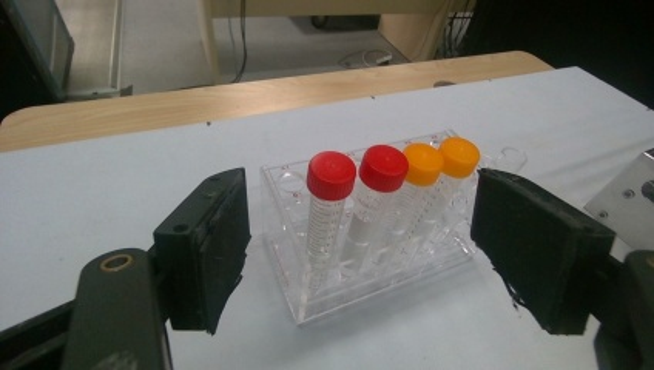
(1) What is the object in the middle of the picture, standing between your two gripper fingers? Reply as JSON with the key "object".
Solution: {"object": "clear plastic rack holding capped tubes"}
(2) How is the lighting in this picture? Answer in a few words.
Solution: Somewhat dim indoor light
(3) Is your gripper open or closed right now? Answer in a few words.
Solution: Open
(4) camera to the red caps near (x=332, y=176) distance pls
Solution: The red caps near (x=332, y=176) sits about 5.5 inches away.
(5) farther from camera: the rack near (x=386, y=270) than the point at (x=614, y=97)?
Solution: no
